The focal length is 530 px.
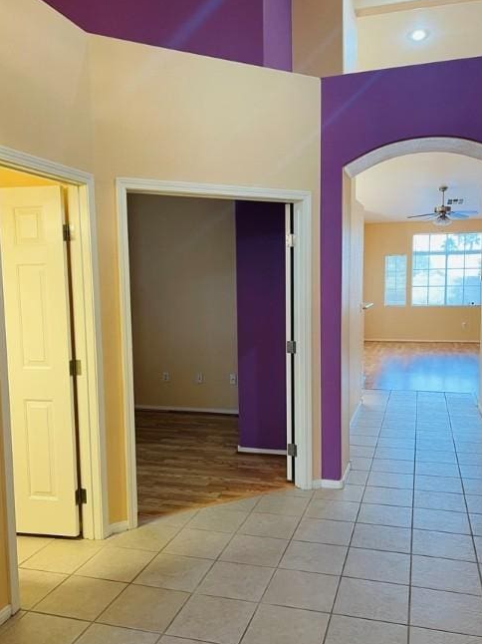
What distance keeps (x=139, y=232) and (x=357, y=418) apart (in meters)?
3.29

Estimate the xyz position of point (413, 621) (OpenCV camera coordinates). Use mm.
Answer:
(777, 1345, 2351)

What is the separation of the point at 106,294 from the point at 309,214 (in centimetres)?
150

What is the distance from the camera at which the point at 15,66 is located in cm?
247

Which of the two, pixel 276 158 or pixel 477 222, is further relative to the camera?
pixel 477 222

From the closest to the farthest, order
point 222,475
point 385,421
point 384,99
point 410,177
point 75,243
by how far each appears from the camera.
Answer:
point 75,243 < point 384,99 < point 222,475 < point 385,421 < point 410,177

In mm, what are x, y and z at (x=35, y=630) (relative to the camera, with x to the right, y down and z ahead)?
(-914, 1372, 2369)

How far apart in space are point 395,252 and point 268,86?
30.9ft

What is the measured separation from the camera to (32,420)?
319cm

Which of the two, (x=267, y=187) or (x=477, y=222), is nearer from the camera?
(x=267, y=187)

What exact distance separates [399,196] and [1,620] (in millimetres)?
8834

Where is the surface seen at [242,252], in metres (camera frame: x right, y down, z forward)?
(0.01, -0.59, 4.54)

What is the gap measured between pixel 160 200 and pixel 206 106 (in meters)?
2.95

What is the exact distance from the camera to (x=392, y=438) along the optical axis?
5117mm

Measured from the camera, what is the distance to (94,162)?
3.07 m

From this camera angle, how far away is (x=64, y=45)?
2.80 m

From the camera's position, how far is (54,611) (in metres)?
2.51

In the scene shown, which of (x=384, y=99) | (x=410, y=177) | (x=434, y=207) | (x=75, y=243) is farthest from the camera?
(x=434, y=207)

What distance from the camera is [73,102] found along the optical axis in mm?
2885

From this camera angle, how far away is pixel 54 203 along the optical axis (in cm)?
303

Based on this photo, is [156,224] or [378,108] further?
[156,224]

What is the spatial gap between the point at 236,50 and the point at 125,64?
129cm

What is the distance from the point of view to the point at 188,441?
17.1 feet
